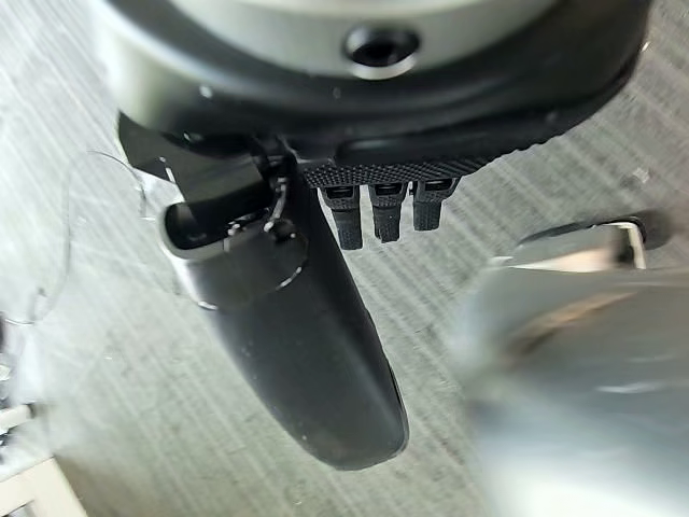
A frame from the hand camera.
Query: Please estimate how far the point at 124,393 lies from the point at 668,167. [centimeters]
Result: 128.0 centimeters
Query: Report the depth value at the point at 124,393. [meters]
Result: 0.925 meters
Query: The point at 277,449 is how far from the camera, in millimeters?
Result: 746 millimeters
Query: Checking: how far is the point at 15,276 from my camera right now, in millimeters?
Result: 1089 millimeters
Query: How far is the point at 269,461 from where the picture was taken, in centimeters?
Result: 75.5 centimeters
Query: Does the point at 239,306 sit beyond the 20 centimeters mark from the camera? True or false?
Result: False
